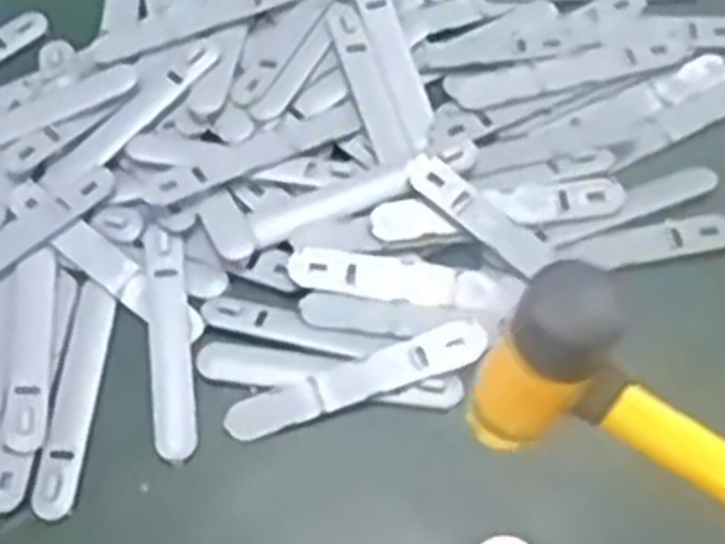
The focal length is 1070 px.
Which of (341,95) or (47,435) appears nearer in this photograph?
(47,435)

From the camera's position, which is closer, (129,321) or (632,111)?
(129,321)

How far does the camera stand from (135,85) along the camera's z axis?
0.43 m

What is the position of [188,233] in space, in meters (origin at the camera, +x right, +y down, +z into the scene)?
(-0.066, -0.015, 0.408)

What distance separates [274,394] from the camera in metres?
0.38

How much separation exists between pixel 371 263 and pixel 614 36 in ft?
0.49

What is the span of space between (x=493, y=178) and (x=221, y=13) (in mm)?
138

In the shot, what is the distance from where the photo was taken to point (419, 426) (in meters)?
0.38

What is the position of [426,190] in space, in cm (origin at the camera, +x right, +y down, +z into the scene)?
(2.4, -3.0, 40.8)

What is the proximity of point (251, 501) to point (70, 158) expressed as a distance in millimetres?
157

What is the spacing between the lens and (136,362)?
1.282 ft

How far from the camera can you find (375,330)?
1.280 ft

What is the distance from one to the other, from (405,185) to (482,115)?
50mm

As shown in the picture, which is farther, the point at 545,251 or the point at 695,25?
the point at 695,25

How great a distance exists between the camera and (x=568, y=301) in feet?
0.80

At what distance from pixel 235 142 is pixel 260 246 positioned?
47 mm

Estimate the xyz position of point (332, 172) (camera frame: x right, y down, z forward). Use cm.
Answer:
(-1.2, -3.8, 42.0)

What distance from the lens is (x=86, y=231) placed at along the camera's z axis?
412 millimetres

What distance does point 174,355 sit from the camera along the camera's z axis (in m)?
0.39

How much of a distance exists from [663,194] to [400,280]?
106mm

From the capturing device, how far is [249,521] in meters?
0.36
